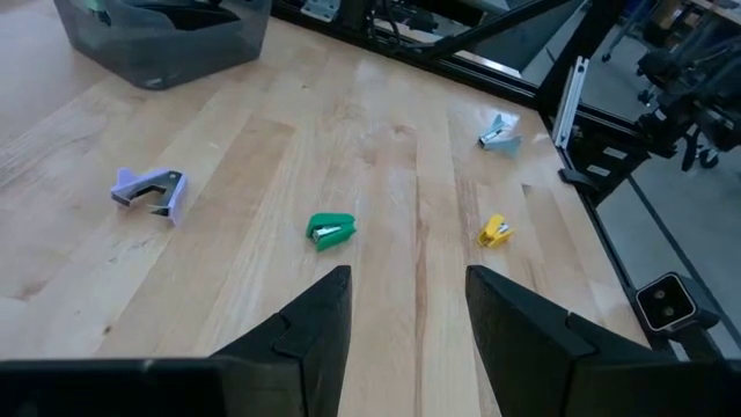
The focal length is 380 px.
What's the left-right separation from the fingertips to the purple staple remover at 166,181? Best guess: 16.8cm to the left.
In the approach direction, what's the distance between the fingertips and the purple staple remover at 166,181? About 17.7cm, forward only.
